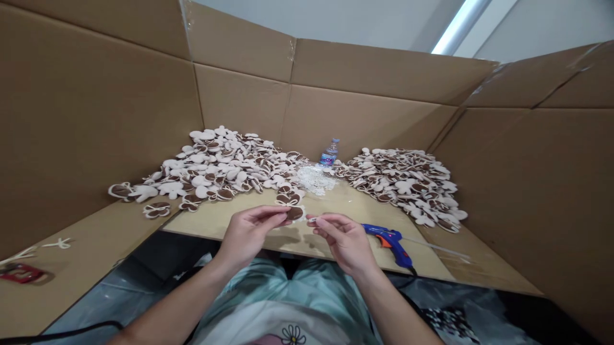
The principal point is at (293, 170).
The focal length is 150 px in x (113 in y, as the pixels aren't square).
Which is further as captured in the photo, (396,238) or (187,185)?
(187,185)

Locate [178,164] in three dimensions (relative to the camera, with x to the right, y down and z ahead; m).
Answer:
(-0.366, -0.027, 0.482)

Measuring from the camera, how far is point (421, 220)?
1.522 feet

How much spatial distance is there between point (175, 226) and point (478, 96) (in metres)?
1.083

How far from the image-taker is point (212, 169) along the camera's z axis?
1.738ft

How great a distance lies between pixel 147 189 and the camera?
1.320 feet

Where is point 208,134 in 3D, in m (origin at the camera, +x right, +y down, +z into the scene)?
(-0.347, -0.201, 0.619)

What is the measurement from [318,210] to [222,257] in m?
0.317

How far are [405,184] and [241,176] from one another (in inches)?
22.30

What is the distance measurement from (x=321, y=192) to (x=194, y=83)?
687 mm

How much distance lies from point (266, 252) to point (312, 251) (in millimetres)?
249

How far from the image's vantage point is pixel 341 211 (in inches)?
18.78

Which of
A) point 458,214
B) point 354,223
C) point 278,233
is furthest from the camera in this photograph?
point 458,214

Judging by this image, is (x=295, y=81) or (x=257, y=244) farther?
(x=295, y=81)

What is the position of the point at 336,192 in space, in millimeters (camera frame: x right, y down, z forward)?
(162, 107, 565)

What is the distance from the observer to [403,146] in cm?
74.4

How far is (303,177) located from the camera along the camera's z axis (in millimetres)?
619

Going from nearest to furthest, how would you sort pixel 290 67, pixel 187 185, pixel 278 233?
pixel 278 233 < pixel 187 185 < pixel 290 67

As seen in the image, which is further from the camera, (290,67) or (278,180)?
(290,67)

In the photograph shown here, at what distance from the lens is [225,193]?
0.431 meters

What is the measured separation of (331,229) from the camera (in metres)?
0.247

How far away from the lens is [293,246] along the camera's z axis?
334mm

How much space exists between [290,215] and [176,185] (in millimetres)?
369
